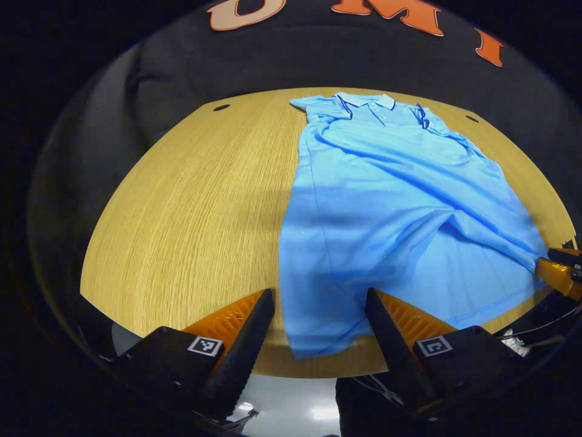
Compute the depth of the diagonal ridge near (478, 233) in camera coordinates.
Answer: 13.3 centimeters.
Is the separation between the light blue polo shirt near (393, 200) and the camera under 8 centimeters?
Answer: No.
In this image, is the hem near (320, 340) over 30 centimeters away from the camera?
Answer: No.
